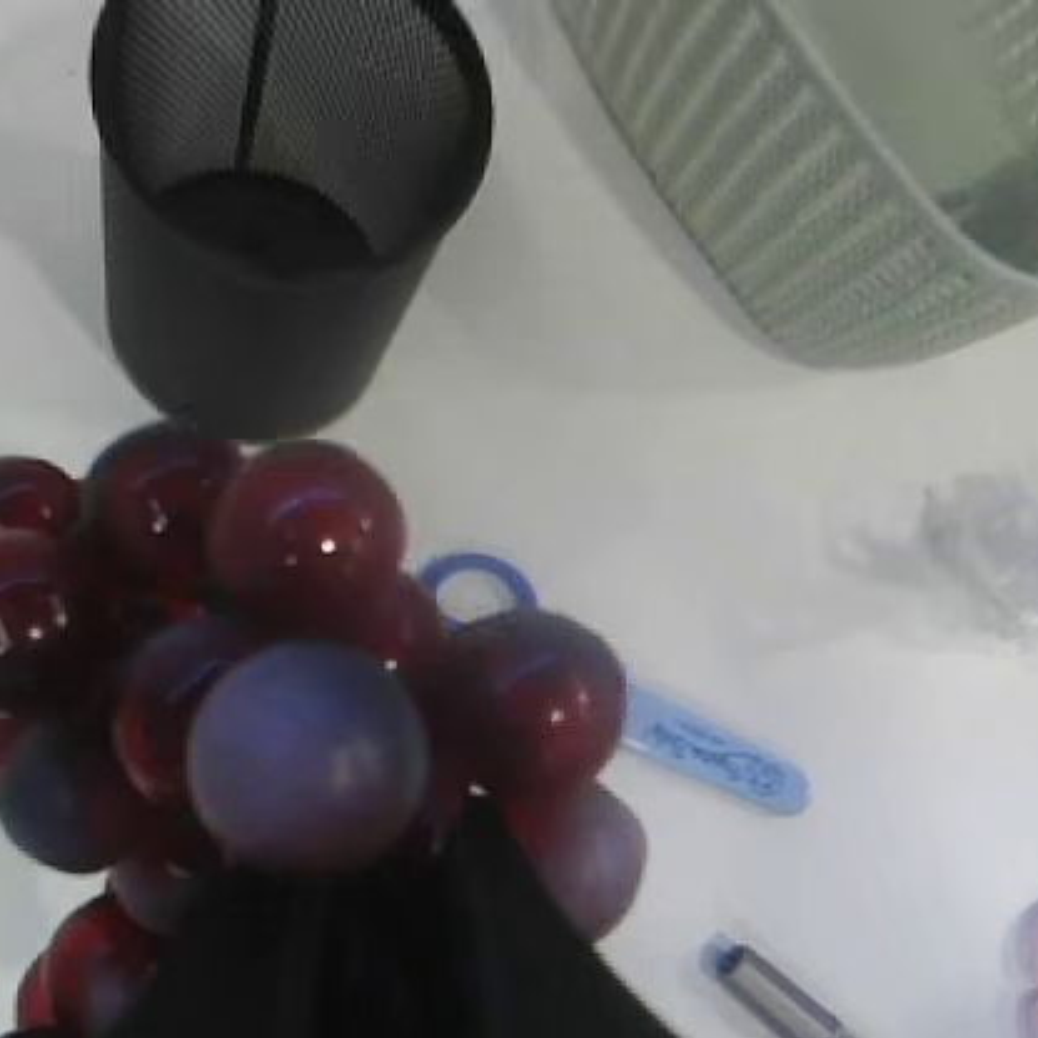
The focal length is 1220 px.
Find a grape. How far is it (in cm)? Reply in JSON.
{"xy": [310, 747], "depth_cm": 9.8}
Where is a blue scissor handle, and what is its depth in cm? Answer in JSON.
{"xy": [674, 737], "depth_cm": 33.2}
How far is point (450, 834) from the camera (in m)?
0.108
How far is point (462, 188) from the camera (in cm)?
25.9
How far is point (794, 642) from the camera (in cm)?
35.3
